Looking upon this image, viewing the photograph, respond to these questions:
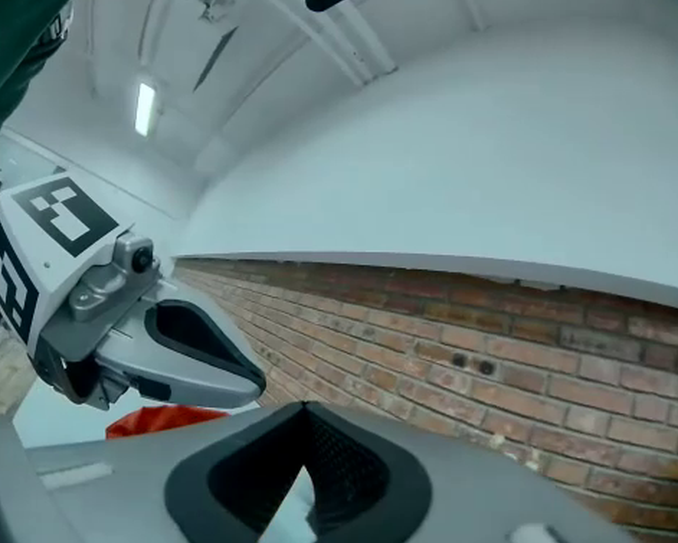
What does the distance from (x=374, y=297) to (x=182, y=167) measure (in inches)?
169.26

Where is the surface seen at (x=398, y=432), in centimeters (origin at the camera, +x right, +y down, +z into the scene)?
(2.5, 6.2, 7.1)

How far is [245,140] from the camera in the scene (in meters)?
2.61

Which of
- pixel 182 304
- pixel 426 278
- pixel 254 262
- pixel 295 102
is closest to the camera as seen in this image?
pixel 182 304

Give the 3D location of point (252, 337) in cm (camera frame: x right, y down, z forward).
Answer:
(-46.9, 35.8, 109.2)

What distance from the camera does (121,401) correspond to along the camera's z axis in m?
0.37

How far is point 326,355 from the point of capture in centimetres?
77.8

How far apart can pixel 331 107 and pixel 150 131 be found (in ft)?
10.92

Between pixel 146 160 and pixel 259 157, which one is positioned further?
pixel 146 160

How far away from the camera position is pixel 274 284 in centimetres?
117.1

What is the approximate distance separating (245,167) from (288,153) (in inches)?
37.40

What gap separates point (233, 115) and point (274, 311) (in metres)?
2.63

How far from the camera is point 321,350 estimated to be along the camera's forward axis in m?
0.80

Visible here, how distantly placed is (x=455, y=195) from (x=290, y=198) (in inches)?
34.38

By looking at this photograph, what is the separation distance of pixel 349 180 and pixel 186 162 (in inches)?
153.16

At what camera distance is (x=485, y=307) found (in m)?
0.54

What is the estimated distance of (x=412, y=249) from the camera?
0.61m

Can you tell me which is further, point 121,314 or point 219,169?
point 219,169

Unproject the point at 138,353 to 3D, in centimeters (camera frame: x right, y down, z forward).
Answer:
(-10.3, 4.0, 8.0)

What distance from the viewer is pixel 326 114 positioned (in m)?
1.48

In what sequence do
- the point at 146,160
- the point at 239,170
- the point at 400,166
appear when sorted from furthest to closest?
the point at 146,160 > the point at 239,170 > the point at 400,166

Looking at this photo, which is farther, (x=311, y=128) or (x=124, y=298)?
(x=311, y=128)

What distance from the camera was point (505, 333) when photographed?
483 millimetres
